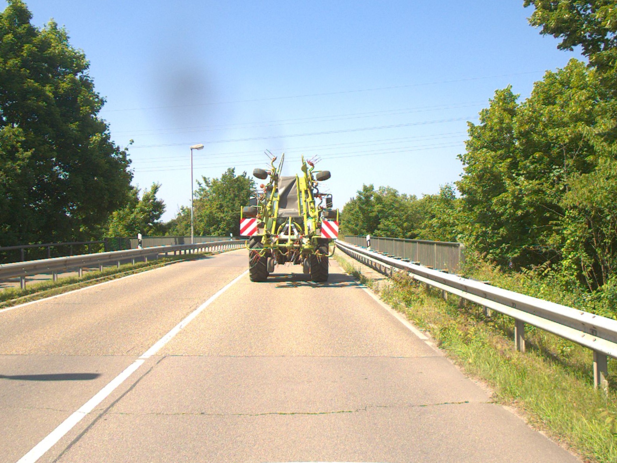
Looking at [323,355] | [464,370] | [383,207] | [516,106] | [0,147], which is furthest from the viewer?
[383,207]

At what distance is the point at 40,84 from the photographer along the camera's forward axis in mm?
28175

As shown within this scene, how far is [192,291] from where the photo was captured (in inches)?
585

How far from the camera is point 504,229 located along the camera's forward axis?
57.3 ft

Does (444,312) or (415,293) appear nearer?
(444,312)

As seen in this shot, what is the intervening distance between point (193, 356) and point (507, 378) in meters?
3.44

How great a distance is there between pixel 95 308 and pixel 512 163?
1237 cm

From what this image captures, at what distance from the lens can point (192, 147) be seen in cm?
3898

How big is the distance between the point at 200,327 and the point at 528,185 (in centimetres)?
1092

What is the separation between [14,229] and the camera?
24.4 m

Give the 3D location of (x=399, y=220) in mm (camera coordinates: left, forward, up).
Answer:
(-8403, 58734, 1020)

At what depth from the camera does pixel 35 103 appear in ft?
83.2

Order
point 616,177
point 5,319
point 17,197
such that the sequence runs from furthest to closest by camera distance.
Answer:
1. point 17,197
2. point 616,177
3. point 5,319

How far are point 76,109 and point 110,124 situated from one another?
17.3 feet

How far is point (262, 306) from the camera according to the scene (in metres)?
12.1

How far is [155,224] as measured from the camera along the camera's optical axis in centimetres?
5249

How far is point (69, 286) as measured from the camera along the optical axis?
15.5 meters

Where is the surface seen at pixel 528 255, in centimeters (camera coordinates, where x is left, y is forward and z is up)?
(-671, 1949, -70)

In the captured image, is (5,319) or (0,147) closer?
(5,319)

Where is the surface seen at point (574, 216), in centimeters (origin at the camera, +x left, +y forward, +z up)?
(-668, 1610, 35)

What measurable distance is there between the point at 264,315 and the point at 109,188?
22747mm

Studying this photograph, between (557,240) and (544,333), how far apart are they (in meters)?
9.67
